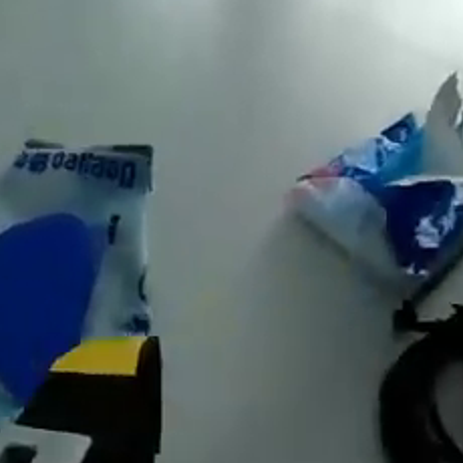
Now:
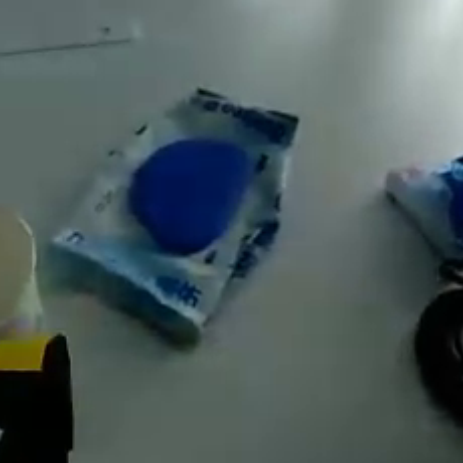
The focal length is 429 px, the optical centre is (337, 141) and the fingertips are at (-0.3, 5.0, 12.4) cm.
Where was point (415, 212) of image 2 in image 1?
[340, 240]
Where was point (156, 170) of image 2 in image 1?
out of view
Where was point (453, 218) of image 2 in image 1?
[392, 241]
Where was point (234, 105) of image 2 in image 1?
[66, 153]
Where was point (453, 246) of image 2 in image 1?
[402, 277]
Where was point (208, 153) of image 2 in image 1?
[45, 236]
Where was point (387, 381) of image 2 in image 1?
out of view
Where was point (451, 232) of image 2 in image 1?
[394, 261]
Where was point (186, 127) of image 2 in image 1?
[13, 206]
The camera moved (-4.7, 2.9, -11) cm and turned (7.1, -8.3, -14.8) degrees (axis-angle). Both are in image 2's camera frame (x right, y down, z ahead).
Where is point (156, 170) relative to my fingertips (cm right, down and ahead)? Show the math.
Same point in image 1: out of view, so can't triangulate
Estimated depth: about 29.1 cm
Right of the camera: about -13.1 cm
Down from the camera: about 2.1 cm
Offset = (right, down, depth) - fingertips = (-13.1, 2.1, 29.1) - (-0.3, 5.0, 12.4) = (-12.8, -2.9, 16.7) cm
Between the fingers? no
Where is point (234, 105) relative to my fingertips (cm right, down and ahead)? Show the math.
Same point in image 1: (66, 153)
Lens distortion: too large to triangulate
Estimated depth: about 36.5 cm
Right of the camera = (x - centre x) * depth / focal length = (234 - 337) * 36.5 / 429 = -8.8 cm
Down from the camera = (y - centre y) * depth / focal length = (105 - 141) * 36.5 / 429 = -3.1 cm
Offset = (right, down, depth) - fingertips = (-8.8, -3.1, 36.5) - (-0.3, 5.0, 12.4) = (-8.5, -8.1, 24.1) cm
Between the fingers? no
